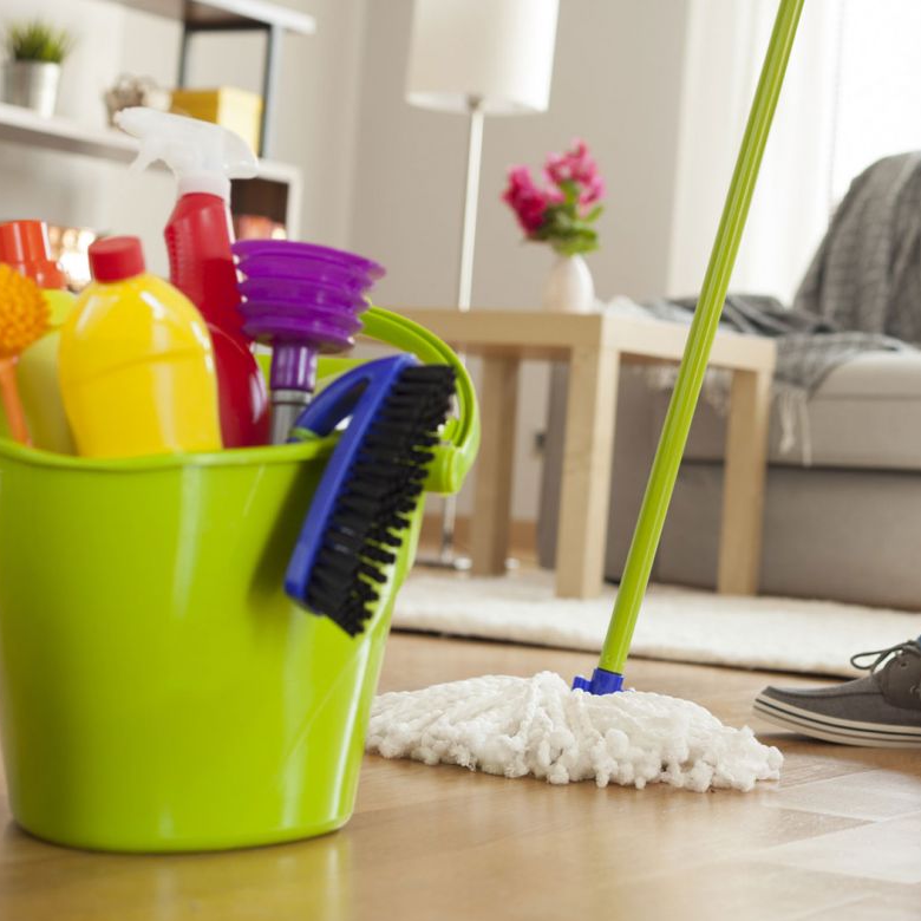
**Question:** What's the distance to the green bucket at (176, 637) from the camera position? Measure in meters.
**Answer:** The green bucket at (176, 637) sits about 1.733 meters away.

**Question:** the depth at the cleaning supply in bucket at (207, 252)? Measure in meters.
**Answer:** 1.815 meters.

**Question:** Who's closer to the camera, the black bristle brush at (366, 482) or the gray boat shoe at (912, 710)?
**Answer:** Pretty sure it's the black bristle brush.

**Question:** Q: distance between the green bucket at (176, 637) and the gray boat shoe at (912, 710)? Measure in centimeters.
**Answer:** Looks like 87.4 centimeters.

